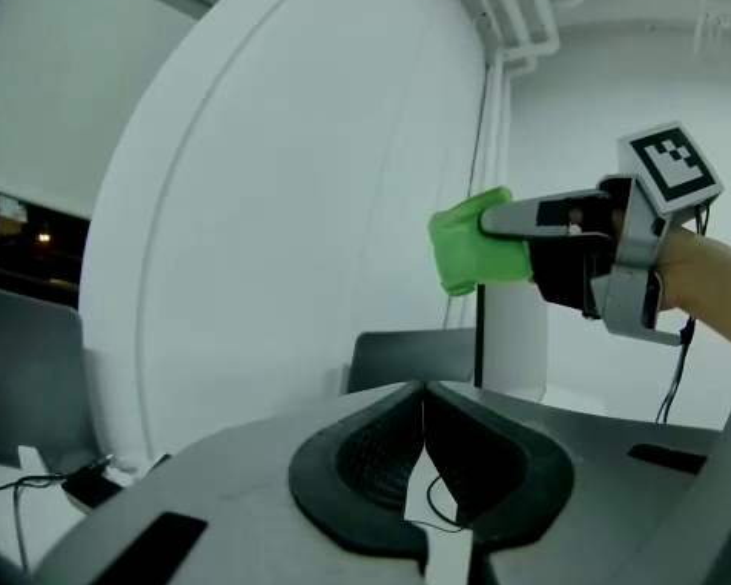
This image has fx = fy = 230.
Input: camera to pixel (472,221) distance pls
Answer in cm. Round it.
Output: Depth: 19 centimetres.
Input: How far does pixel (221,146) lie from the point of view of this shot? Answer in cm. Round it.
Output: Maybe 35 centimetres.
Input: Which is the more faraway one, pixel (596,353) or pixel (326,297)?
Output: Farther: pixel (596,353)
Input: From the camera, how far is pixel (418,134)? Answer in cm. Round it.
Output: Depth: 67 centimetres.
